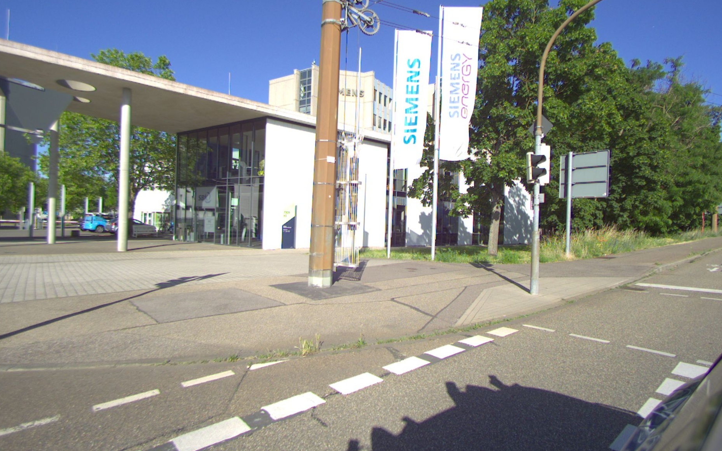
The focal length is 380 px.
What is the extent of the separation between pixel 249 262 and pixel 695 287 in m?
12.9

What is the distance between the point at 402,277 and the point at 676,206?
93.3ft

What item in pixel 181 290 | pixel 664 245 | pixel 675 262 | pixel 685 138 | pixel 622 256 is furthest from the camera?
pixel 685 138

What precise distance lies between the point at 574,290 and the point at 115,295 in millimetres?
9560

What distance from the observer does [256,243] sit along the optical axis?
2602 cm

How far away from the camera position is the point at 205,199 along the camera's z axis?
2625 centimetres

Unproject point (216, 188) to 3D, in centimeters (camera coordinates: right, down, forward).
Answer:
(-967, -238, 2551)

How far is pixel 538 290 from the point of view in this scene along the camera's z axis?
8.32m

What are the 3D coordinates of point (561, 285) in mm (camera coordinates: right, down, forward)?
(4819, 1378, 9360)

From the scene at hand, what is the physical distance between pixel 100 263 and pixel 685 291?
17101 millimetres

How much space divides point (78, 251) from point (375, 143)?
758 inches

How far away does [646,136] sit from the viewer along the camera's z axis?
2457 cm

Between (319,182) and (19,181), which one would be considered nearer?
(319,182)

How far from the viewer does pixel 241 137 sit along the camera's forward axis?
24324 millimetres

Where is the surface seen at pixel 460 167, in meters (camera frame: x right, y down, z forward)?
(4.82, -2.73, 18.74)

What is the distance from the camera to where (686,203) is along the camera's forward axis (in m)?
27.9

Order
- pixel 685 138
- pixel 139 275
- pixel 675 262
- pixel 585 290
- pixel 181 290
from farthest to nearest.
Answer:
pixel 685 138
pixel 675 262
pixel 139 275
pixel 585 290
pixel 181 290

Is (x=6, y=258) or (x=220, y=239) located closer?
(x=6, y=258)

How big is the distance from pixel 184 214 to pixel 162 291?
70.8ft

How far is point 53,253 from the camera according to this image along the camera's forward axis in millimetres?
16248

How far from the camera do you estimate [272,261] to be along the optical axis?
555 inches

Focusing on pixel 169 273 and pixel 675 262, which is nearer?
pixel 169 273

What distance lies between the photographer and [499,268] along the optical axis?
11.8 metres
